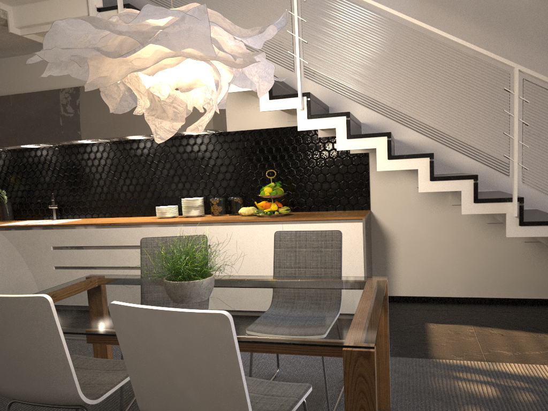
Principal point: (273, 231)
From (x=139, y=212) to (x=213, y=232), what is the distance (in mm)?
1259

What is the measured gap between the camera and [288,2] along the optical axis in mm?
3489

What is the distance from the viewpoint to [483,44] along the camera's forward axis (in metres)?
4.02

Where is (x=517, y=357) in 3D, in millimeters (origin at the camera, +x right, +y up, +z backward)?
(1589, -821, -3096)

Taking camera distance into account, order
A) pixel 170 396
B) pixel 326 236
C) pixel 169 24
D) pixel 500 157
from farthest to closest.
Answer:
pixel 500 157 → pixel 326 236 → pixel 169 24 → pixel 170 396

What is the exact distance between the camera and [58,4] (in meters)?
4.00

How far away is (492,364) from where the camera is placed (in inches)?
118

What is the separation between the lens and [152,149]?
4.97m

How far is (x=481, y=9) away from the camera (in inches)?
157

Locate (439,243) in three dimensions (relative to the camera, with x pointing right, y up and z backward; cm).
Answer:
(151, -11, -433)

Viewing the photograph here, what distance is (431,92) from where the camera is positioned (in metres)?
3.31

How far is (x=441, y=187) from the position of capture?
342cm

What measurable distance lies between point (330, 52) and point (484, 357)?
2367 millimetres

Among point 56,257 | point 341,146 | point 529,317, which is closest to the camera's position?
point 341,146

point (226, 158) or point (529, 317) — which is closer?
point (529, 317)

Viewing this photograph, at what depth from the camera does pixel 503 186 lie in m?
4.13

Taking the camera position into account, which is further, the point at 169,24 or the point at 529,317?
the point at 529,317

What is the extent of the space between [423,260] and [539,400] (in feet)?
6.50

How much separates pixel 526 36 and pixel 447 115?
4.46ft

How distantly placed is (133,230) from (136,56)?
9.26 ft

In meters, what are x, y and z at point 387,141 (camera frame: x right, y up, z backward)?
(0.83, 0.66, -3.48)

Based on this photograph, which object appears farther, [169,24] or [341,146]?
[341,146]

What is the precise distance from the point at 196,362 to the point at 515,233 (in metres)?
2.77
